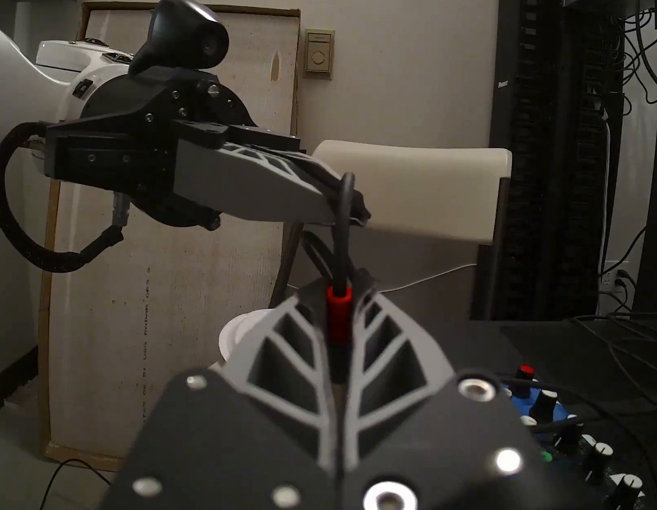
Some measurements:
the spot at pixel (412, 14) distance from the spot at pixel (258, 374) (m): 1.231
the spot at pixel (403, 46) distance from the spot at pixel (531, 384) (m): 1.072
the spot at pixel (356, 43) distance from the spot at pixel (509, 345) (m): 0.979
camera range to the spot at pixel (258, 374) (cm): 8.4
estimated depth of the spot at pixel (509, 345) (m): 0.384
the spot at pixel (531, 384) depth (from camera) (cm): 25.7
